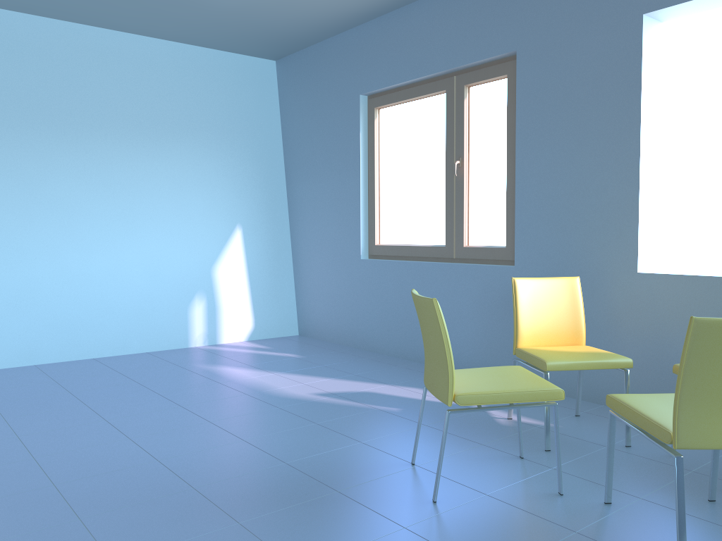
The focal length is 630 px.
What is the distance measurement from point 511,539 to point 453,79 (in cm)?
305

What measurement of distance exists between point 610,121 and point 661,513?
197 cm

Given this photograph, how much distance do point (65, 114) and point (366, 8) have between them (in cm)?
232

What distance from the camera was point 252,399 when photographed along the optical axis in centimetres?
346

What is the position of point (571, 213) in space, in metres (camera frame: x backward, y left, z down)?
(-3.41, -1.15, -0.31)

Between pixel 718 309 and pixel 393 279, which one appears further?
pixel 393 279

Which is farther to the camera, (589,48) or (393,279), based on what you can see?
(393,279)

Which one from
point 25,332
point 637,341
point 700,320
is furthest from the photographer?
point 25,332

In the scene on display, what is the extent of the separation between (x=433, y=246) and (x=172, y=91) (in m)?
2.54

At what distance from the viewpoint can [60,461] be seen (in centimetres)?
254

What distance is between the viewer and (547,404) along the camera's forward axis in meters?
2.15

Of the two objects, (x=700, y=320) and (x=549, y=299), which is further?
(x=549, y=299)

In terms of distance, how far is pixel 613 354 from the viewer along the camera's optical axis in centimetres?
273

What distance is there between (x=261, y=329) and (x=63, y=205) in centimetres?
185

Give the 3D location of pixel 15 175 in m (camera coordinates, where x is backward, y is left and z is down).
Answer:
(-4.34, 2.40, -0.66)

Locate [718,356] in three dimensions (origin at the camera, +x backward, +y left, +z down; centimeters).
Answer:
(-164, -93, 22)

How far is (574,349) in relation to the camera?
9.55 ft

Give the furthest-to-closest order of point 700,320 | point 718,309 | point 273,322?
point 273,322 → point 718,309 → point 700,320

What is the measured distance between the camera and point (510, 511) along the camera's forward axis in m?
2.06

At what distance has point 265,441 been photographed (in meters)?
2.77

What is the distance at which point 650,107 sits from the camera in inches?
123

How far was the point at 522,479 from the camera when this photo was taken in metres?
2.33

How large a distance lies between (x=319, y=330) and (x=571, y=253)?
8.36 ft
